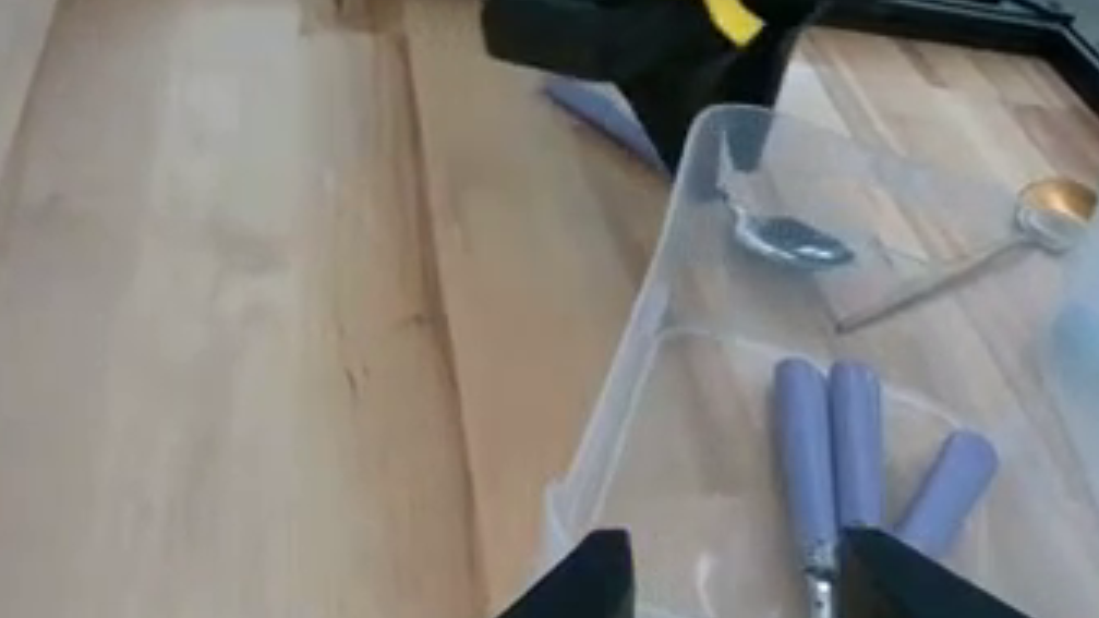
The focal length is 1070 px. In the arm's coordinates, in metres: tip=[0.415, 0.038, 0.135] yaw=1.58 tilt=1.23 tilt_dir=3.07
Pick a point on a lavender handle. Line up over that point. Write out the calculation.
Lavender handle: pixel (966, 462)
Where the gripper would land: below the image
Offset right in the image ≈ 0.126 m
Offset up in the image ≈ 0.173 m
Image right, in the arm's axes = (cos(yaw), sin(yaw)) = (cos(1.58), sin(1.58)) = (-0.009, 1.000)
Image up, in the arm's axes = (-sin(yaw), cos(yaw)) = (-1.000, -0.009)
Move = offset right × image right + offset up × image up = 0.126 × (-0.009, 1.000) + 0.173 × (-1.000, -0.009) = (-0.174, 0.124) m
Target = tip + move = (0.415, 0.038) + (-0.174, 0.124) = (0.241, 0.162) m
Distance to move = √((-0.174)² + 0.124²) = 0.214 m
Lined up already (within 0.02 m)? 0.214 ≥ 0.02, so no
